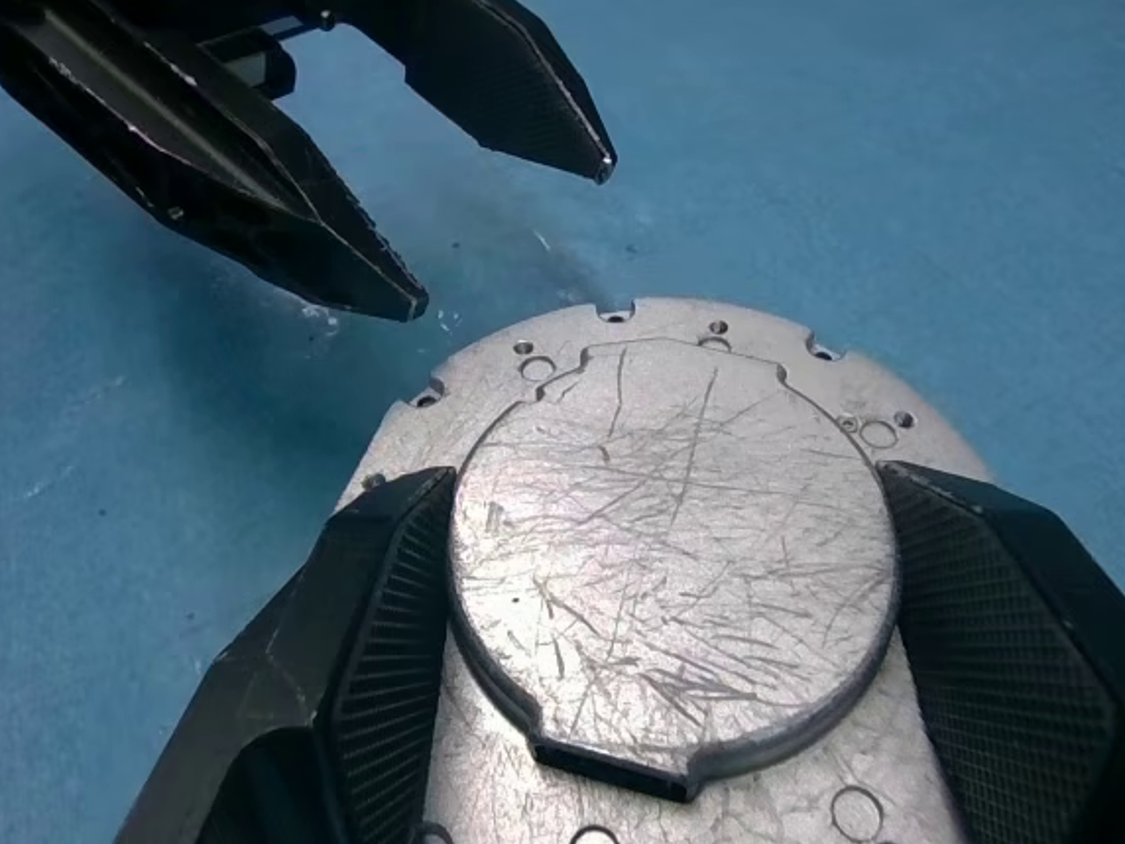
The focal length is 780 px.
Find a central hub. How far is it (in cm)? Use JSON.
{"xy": [677, 575], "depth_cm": 9.1}
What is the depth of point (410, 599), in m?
0.082
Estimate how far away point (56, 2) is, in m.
0.106
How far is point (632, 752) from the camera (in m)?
0.077
